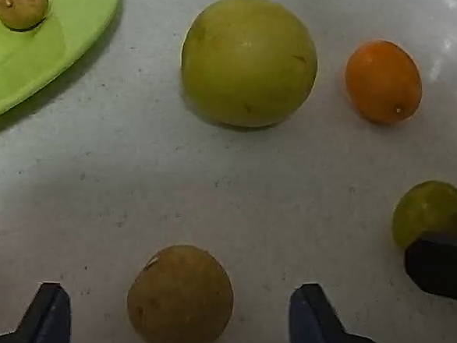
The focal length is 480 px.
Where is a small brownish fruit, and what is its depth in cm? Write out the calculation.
Position in the image: (180, 298)
Opposite edges: (142, 340), (219, 263)
Apparent size = sqrt((219 - 142)**2 + (340 - 263)**2) = 109 px
Real size ~ 2.8 cm
Distance = focal length * real size / apparent size = 480 * 2.8 / 109 = 12.3 cm
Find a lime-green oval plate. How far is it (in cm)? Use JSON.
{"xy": [45, 30], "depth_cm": 20.5}
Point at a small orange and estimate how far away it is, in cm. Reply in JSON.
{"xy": [383, 81], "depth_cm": 17.2}
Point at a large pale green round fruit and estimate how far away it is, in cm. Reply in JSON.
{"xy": [248, 62], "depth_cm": 15.3}
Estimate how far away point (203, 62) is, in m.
0.158
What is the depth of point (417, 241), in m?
0.118
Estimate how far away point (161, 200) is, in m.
0.160
